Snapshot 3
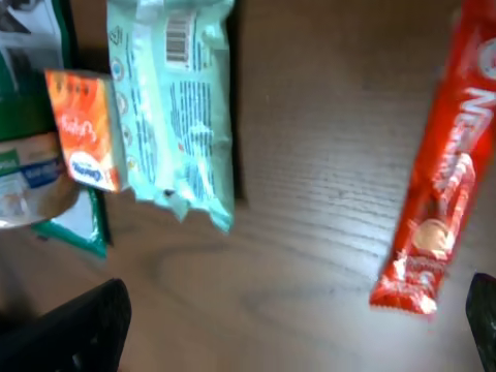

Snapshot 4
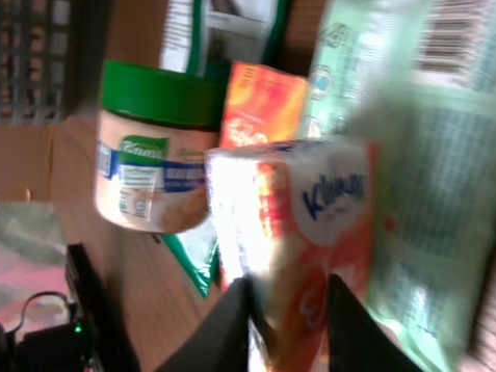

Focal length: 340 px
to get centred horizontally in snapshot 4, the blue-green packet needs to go left.
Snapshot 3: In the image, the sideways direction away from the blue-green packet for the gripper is right.
